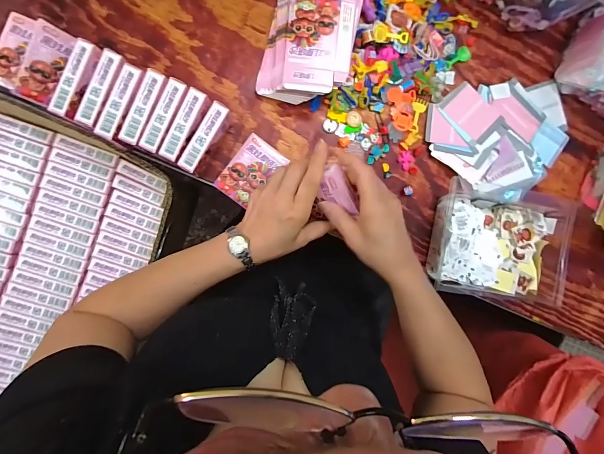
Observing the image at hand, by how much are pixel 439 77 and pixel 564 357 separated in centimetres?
46.1

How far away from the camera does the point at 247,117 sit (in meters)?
0.481

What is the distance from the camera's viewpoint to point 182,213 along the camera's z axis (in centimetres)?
54.0

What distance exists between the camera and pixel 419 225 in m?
0.520

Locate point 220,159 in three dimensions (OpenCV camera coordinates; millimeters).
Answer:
(-118, -97, 479)

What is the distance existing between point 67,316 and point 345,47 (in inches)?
17.90

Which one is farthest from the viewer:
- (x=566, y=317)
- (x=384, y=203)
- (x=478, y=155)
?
(x=566, y=317)

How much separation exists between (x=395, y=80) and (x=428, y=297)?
0.325m

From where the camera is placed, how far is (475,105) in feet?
1.703

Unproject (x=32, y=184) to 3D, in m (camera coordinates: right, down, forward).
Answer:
(-0.399, -0.062, 0.492)

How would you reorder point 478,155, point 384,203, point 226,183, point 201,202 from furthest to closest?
point 201,202, point 478,155, point 226,183, point 384,203

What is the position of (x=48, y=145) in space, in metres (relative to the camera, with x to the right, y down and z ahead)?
(-0.376, -0.121, 0.495)

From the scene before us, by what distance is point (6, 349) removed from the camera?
19.60 inches

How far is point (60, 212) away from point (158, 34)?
0.296 m

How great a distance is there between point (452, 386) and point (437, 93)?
0.409 metres

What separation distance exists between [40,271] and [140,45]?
1.187 feet

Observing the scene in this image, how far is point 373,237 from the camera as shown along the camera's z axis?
1.178 ft

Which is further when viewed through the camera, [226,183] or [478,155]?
[478,155]

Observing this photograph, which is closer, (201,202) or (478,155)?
(478,155)

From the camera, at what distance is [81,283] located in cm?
50.8

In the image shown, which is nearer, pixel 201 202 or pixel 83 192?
pixel 83 192

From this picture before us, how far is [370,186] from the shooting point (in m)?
0.352

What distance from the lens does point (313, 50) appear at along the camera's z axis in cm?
43.4
